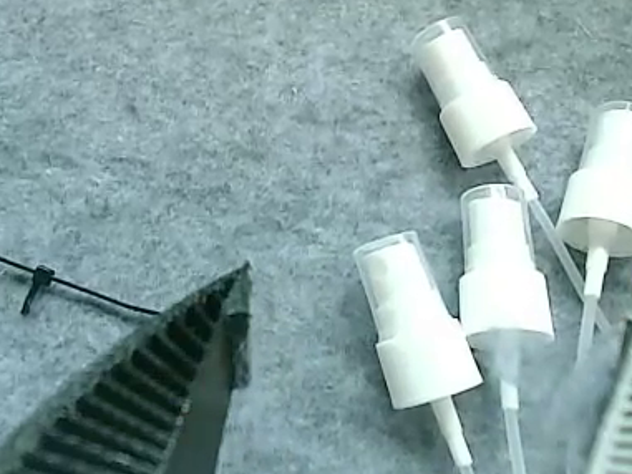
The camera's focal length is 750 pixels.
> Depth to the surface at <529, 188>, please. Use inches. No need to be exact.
Roughly 8 in
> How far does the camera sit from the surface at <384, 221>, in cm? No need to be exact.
Roughly 22 cm
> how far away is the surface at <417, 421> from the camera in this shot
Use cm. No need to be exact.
Roughly 20 cm
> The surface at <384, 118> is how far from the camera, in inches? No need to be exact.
Roughly 9 in
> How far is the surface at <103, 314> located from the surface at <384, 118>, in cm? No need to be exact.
Roughly 10 cm
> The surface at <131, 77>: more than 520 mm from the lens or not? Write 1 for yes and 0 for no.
0
